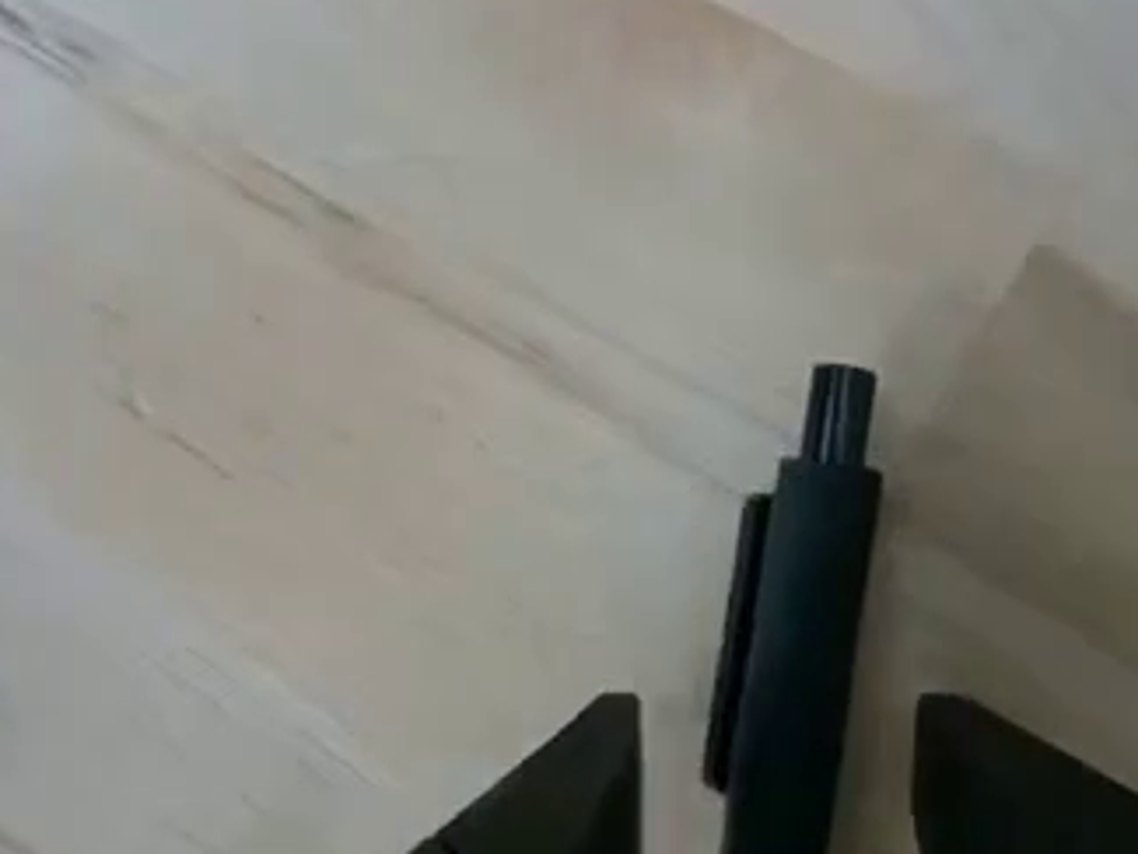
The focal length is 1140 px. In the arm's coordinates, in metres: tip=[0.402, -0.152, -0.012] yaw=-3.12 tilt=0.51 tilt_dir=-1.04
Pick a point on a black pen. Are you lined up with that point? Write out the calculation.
Black pen: at (810, 526)
Where the gripper would land: (801, 756)
Error right in the image ≈ 0.003 m
Error up in the image ≈ 0.021 m
Image right, in the arm's axes = (cos(yaw), sin(yaw)) = (cos(-3.12), sin(-3.12)) = (-1.000, -0.022)
Image up, in the arm's axes = (-sin(yaw), cos(yaw)) = (0.022, -1.000)
Move = error right × image right + error up × image up = 0.003 × (-1.000, -0.022) + 0.021 × (0.022, -1.000) = (-0.003, -0.021) m
Target = tip + move = (0.402, -0.152) + (-0.003, -0.021) = (0.399, -0.173) m
Length of the move = √((-0.003)² + (-0.021)²) = 0.021 m
Lined up (within 0.02 m)? 0.021 ≥ 0.02, so no
